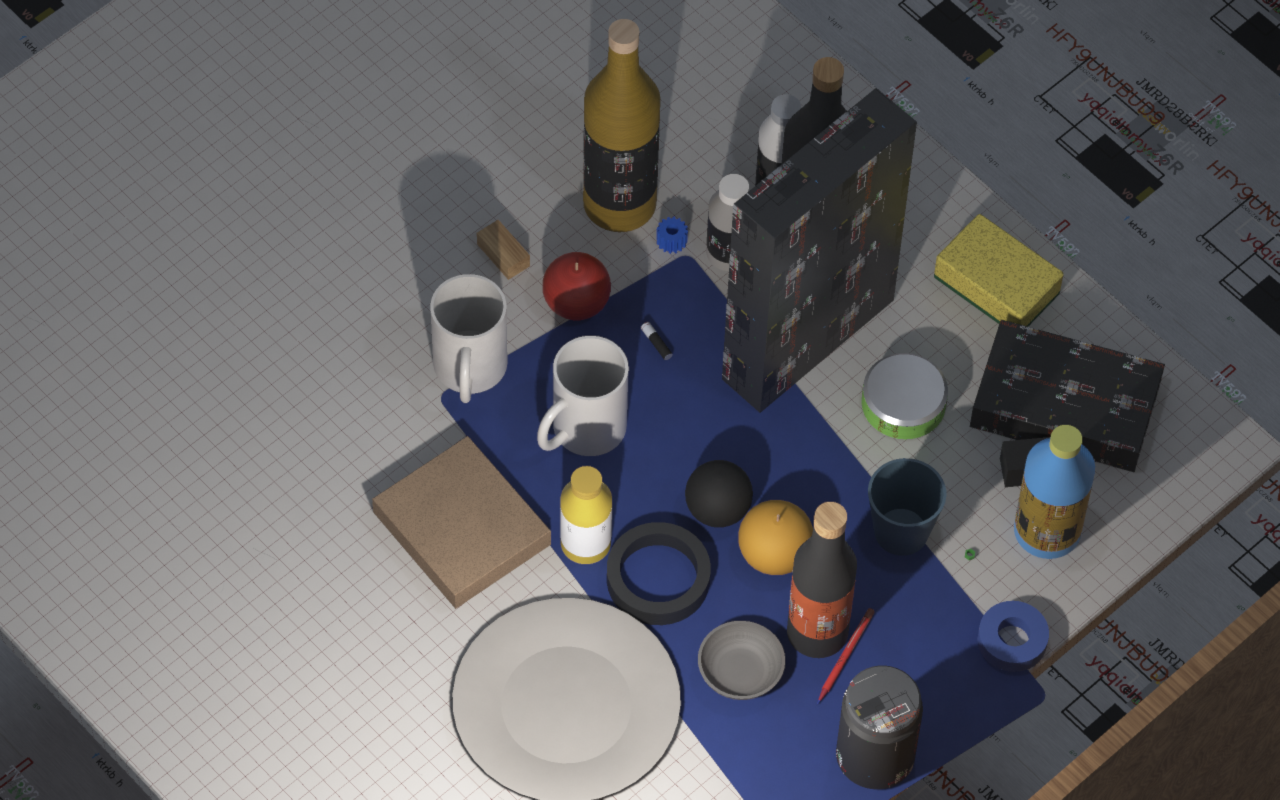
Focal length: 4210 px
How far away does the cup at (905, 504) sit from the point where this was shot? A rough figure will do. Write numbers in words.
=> Fourteen feet
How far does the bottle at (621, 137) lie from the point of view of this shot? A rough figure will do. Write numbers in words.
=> Fourteen feet
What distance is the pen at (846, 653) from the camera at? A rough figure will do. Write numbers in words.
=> Thirteen feet
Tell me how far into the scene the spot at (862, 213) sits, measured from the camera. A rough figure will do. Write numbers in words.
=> Thirteen feet
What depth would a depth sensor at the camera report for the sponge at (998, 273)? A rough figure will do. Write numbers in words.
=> Fourteen feet
